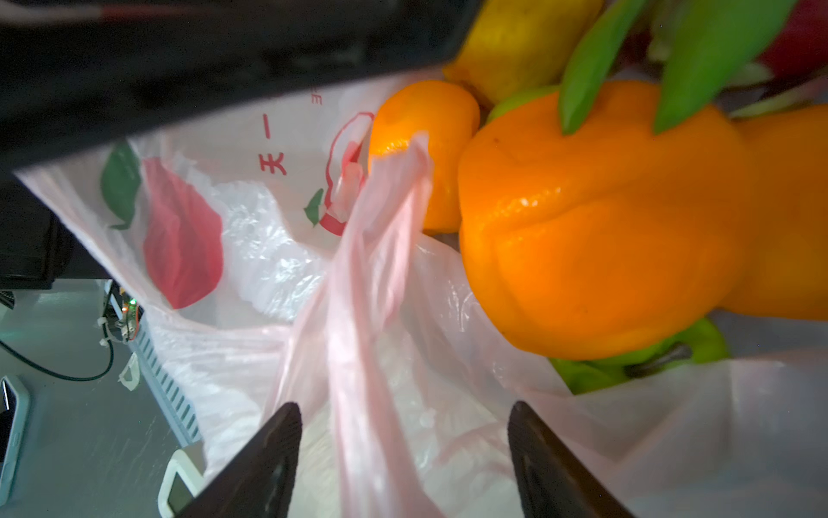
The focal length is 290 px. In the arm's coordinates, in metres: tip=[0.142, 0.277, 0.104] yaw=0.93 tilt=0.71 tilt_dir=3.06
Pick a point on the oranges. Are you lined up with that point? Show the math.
Oranges: at (583, 224)
Going straight down, the gripper lands at: (462, 357)
Gap right in the image ≈ 0.053 m
Gap up in the image ≈ 0.052 m
Image right, in the arm's axes = (cos(yaw), sin(yaw)) = (cos(0.93), sin(0.93)) = (0.598, 0.802)
Image up, in the arm's axes = (-sin(yaw), cos(yaw)) = (-0.802, 0.598)
Move = gap right × image right + gap up × image up = 0.053 × (0.598, 0.802) + 0.052 × (-0.802, 0.598) = (-0.010, 0.074) m
Target = tip + move = (0.142, 0.277) + (-0.010, 0.074) = (0.132, 0.351) m
Length of the move = √((-0.010)² + 0.074²) = 0.075 m
Lined up (within 0.02 m)? 0.075 ≥ 0.02, so no
